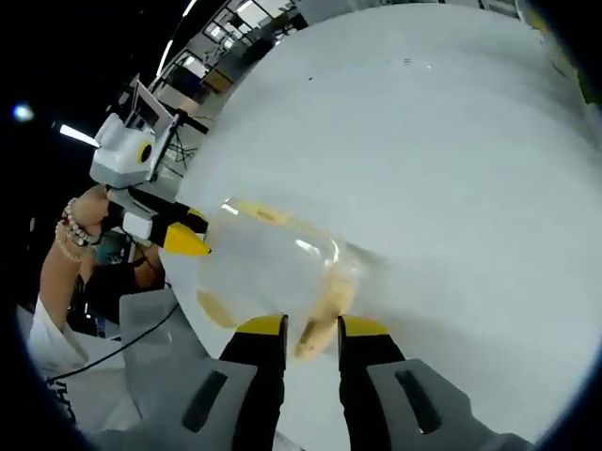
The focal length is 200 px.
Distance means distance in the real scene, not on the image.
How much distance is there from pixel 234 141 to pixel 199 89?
17.883ft

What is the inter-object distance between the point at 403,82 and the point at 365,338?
1.057 feet

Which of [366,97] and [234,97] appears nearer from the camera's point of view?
[366,97]

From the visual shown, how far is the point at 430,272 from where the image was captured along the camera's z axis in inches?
5.73

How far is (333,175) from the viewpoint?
23.4 cm

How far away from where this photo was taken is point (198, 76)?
3.40 meters

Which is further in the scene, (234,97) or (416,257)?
(234,97)

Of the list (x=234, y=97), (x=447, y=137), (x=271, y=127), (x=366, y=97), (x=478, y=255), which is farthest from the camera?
(x=234, y=97)

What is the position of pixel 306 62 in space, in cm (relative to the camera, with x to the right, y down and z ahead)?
(-0.6, -44.8, 39.8)

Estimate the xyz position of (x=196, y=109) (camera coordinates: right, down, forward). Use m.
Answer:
(-2.965, -3.161, 3.957)

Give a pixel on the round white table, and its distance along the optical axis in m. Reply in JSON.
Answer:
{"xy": [451, 160], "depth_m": 0.156}

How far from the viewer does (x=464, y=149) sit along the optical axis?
0.15 meters

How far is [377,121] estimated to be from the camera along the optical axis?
22.0 centimetres

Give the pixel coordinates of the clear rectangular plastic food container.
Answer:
(269, 273)

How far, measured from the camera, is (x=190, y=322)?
33.6 centimetres

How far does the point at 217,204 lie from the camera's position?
0.38m

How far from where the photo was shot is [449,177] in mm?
155

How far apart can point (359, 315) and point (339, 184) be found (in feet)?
0.47

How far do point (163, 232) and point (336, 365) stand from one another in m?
0.21
